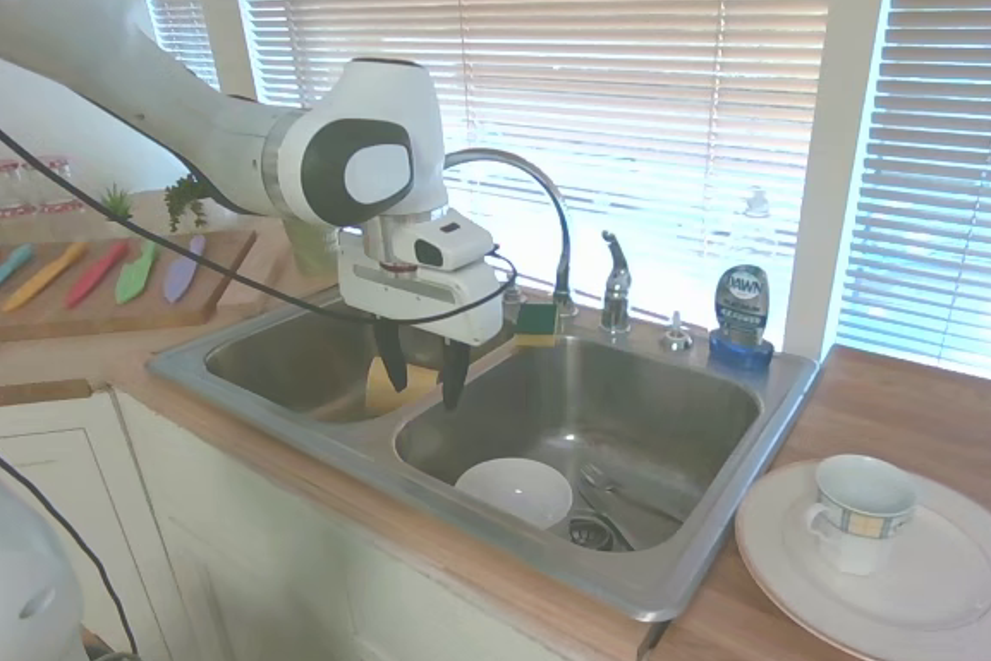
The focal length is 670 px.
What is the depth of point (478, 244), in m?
0.62
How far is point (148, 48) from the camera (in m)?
0.48
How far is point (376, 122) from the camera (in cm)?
54.6
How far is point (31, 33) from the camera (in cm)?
34.3
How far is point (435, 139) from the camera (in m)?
0.61
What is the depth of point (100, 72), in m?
0.40
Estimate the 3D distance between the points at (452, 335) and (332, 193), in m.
0.19
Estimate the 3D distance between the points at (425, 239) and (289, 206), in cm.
12.3
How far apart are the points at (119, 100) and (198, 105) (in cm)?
6.5
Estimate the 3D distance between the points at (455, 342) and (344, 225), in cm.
17.5
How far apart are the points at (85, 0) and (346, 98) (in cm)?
21.4
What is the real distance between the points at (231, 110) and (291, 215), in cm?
10.5
